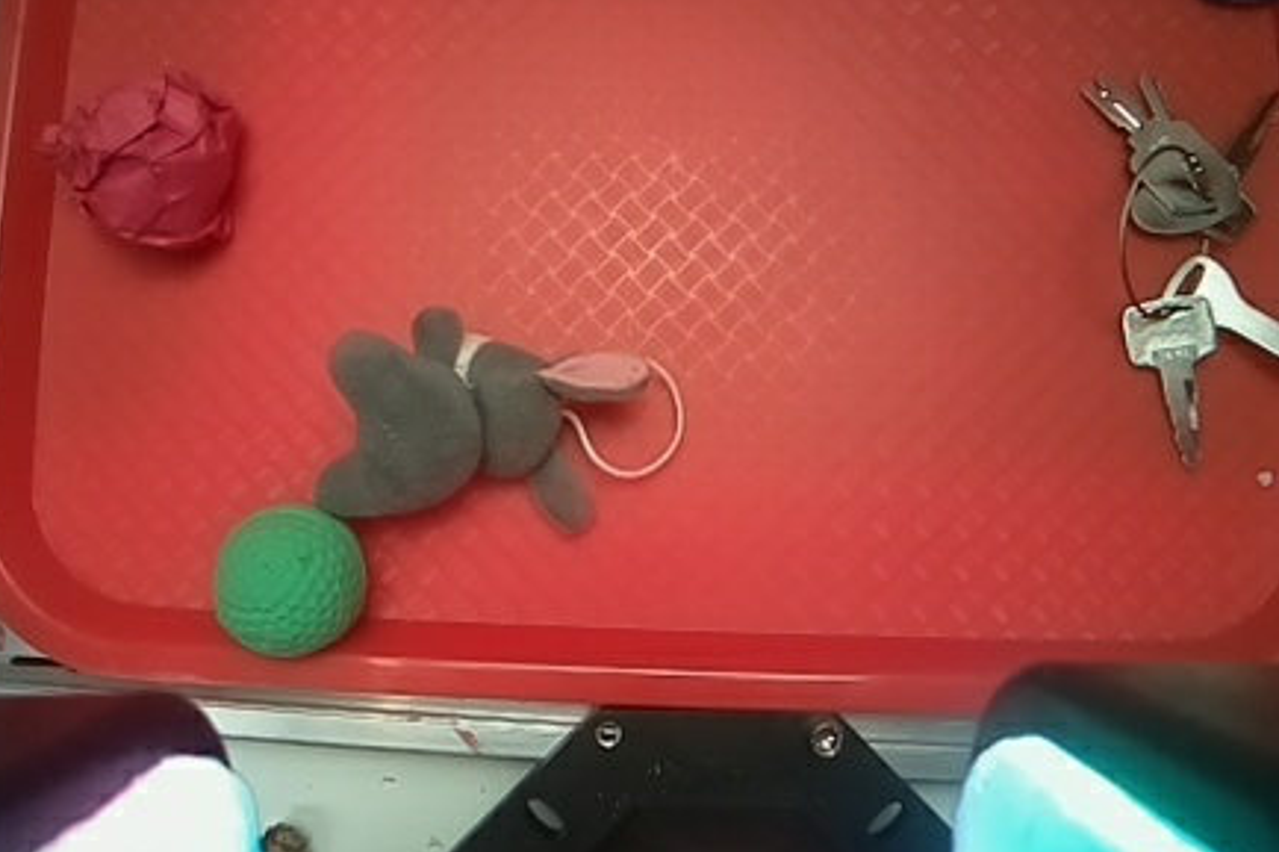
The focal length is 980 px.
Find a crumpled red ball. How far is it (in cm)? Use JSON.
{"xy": [151, 166], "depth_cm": 27.0}
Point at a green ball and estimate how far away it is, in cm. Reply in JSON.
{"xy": [290, 585], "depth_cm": 25.8}
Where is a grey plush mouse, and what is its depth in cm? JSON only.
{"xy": [458, 426], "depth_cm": 27.2}
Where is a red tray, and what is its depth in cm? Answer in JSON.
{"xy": [679, 573], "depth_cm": 28.1}
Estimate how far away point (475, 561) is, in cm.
28.2
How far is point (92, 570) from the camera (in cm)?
28.5
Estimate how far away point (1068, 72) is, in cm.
29.1
